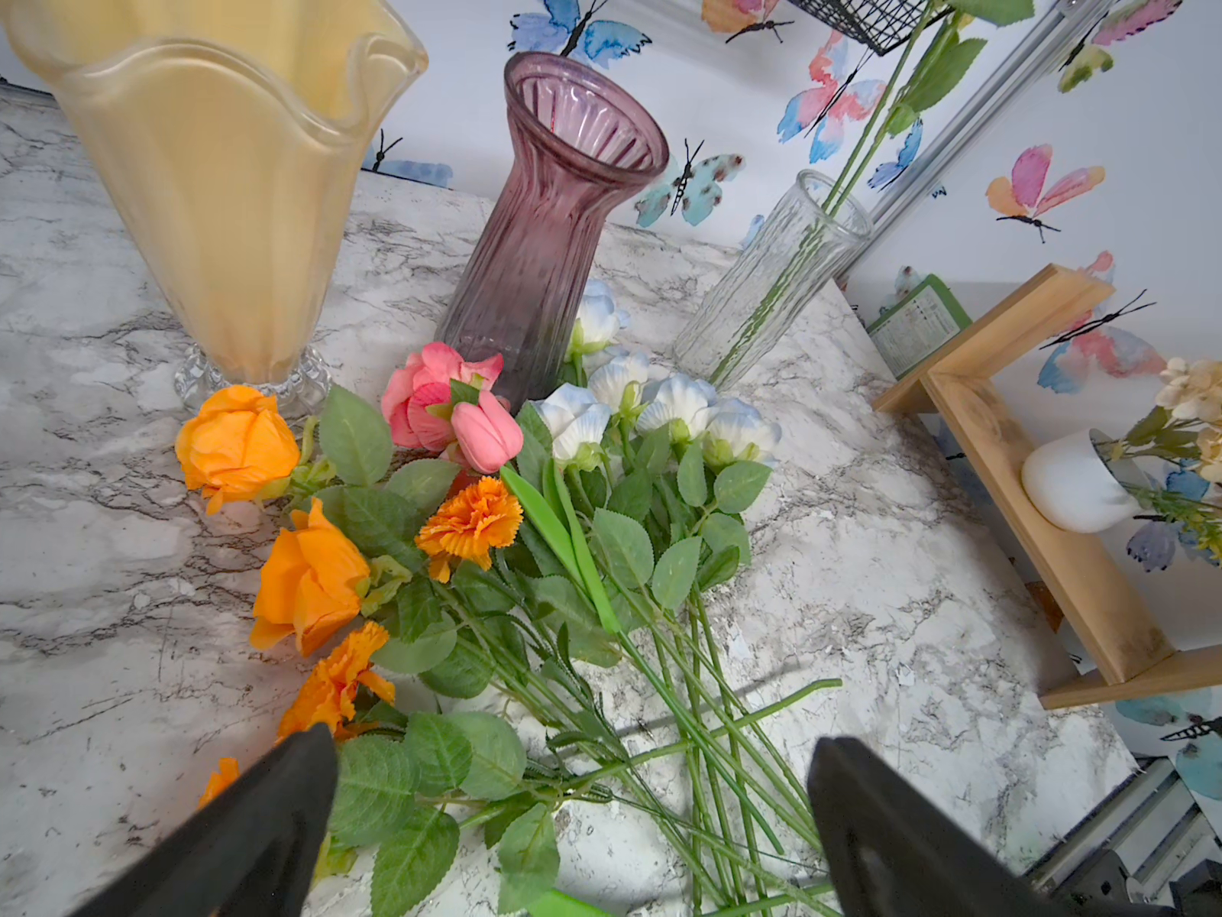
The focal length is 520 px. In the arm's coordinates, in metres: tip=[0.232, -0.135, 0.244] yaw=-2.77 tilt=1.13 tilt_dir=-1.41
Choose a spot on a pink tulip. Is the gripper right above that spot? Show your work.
Pink tulip: pixel (489, 434)
Going straight down, the gripper lands at: (408, 818)
Offset right in the picture ≈ 0.008 m
Offset up in the picture ≈ 0.175 m
Picture right, in the arm's axes = (cos(yaw), sin(yaw)) = (cos(-2.77), sin(-2.77)) = (-0.932, -0.363)
Picture up, in the arm's axes = (-sin(yaw), cos(yaw)) = (0.363, -0.932)
Move = offset right * picture right + offset up * picture up = 0.008 * (-0.932, -0.363) + 0.175 * (0.363, -0.932) = (0.056, -0.166) m
New position = tip + move = (0.232, -0.135) + (0.056, -0.166) = (0.288, -0.301) m
Distance to move = sqrt(0.056^2 + (-0.166)^2) = 0.175 m
Lined up (within 0.02 m)? 0.175 >= 0.02, so no
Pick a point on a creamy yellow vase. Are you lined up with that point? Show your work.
Creamy yellow vase: pixel (224, 103)
Going straight down, the gripper lands at: (408, 818)
Offset right in the picture ≈ -0.117 m
Offset up in the picture ≈ 0.176 m
Picture right, in the arm's axes = (cos(yaw), sin(yaw)) = (cos(-2.77), sin(-2.77)) = (-0.932, -0.363)
Picture up, in the arm's axes = (-sin(yaw), cos(yaw)) = (0.363, -0.932)
Move = offset right * picture right + offset up * picture up = -0.117 * (-0.932, -0.363) + 0.176 * (0.363, -0.932) = (0.173, -0.122) m
New position = tip + move = (0.232, -0.135) + (0.173, -0.122) = (0.405, -0.257) m
Distance to move = sqrt(0.173^2 + (-0.122)^2) = 0.212 m
Lined up (within 0.02 m)? 0.212 >= 0.02, so no
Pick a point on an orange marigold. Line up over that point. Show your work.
Orange marigold: pixel (474, 523)
Going straight down, the gripper lands at: (408, 818)
Offset right in the picture ≈ 0.008 m
Offset up in the picture ≈ 0.127 m
Picture right, in the arm's axes = (cos(yaw), sin(yaw)) = (cos(-2.77), sin(-2.77)) = (-0.932, -0.363)
Picture up, in the arm's axes = (-sin(yaw), cos(yaw)) = (0.363, -0.932)
Move = offset right * picture right + offset up * picture up = 0.008 * (-0.932, -0.363) + 0.127 * (0.363, -0.932) = (0.039, -0.121) m
New position = tip + move = (0.232, -0.135) + (0.039, -0.121) = (0.271, -0.256) m
Distance to move = sqrt(0.039^2 + (-0.121)^2) = 0.127 m
Lined up before moving (within 0.02 m)? 0.127 >= 0.02, so no
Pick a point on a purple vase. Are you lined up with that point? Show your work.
Purple vase: pixel (515, 262)
Going straight down, the gripper lands at: (408, 818)
Offset right in the picture ≈ 0.003 m
Offset up in the picture ≈ 0.272 m
Picture right, in the arm's axes = (cos(yaw), sin(yaw)) = (cos(-2.77), sin(-2.77)) = (-0.932, -0.363)
Picture up, in the arm's axes = (-sin(yaw), cos(yaw)) = (0.363, -0.932)
Move = offset right * picture right + offset up * picture up = 0.003 * (-0.932, -0.363) + 0.272 * (0.363, -0.932) = (0.096, -0.255) m
New position = tip + move = (0.232, -0.135) + (0.096, -0.255) = (0.328, -0.390) m
Distance to move = sqrt(0.096^2 + (-0.255)^2) = 0.272 m
Lined up (within 0.02 m)? 0.272 >= 0.02, so no
